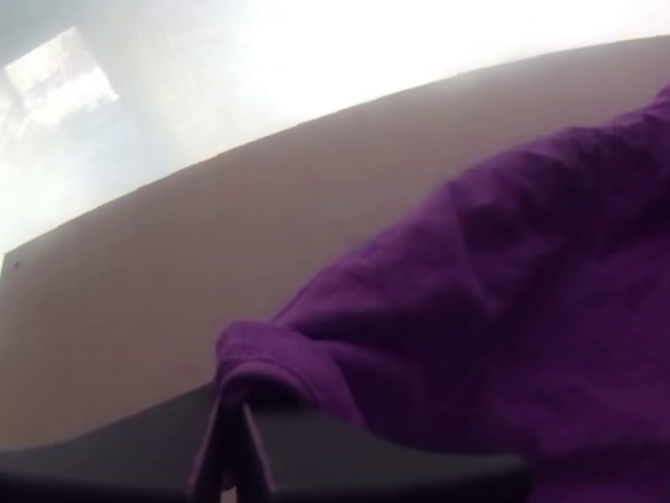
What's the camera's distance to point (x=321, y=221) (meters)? It's 0.301 m away.
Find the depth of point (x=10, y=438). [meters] 0.218 m or so.
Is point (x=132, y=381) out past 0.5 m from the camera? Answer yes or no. no
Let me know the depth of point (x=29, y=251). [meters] Roughly 0.339 m.
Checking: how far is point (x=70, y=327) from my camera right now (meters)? It's about 0.273 m away.
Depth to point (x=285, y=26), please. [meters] Approximately 0.450 m.
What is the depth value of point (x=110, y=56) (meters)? About 0.399 m from the camera.
